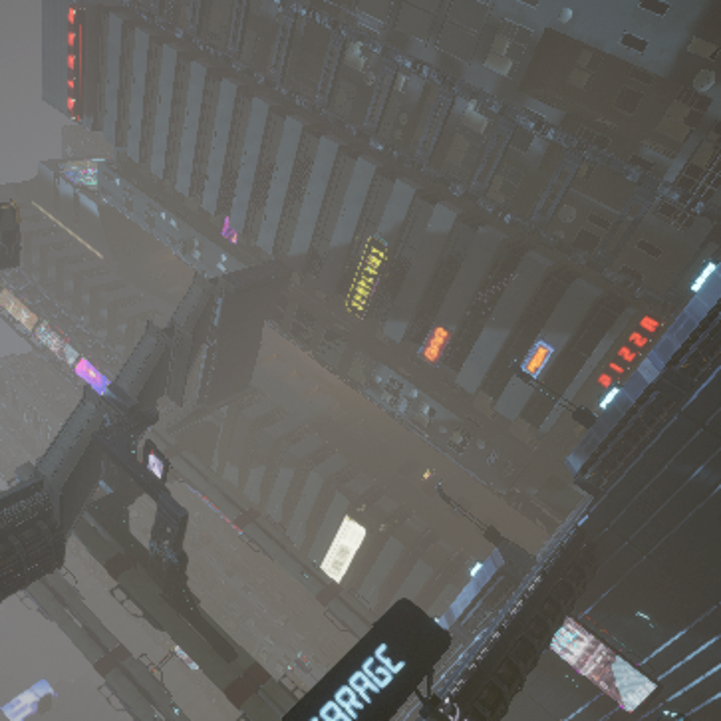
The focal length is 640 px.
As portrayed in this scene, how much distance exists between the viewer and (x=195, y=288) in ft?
143

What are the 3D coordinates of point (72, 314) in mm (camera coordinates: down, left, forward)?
(-4566, 30516, 65792)

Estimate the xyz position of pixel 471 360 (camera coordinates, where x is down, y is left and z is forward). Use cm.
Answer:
(32, -665, 4081)

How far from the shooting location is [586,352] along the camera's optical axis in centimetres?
3704

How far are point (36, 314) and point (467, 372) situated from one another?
167ft

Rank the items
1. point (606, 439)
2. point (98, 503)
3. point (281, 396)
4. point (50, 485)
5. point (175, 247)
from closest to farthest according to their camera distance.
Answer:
point (50, 485), point (606, 439), point (98, 503), point (175, 247), point (281, 396)

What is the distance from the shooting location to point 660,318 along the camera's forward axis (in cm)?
3697

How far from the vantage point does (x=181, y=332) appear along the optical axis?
3773 centimetres

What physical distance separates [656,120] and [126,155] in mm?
41713

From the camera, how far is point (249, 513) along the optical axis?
1953 inches

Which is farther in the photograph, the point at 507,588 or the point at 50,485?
the point at 507,588

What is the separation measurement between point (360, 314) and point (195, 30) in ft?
74.5

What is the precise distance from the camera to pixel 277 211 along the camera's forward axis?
1821 inches

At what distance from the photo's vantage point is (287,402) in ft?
201

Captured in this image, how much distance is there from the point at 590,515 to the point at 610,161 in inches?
697

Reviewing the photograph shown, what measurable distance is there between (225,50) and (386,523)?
37.4 metres

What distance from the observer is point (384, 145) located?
41.2 metres

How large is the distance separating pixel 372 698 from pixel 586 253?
27678 mm

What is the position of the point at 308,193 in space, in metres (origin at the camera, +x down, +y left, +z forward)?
(-10.60, 3.70, 44.25)

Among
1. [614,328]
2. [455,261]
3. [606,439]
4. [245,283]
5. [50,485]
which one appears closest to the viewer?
[50,485]

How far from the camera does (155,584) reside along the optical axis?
30354mm

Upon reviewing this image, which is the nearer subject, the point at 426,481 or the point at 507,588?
the point at 507,588
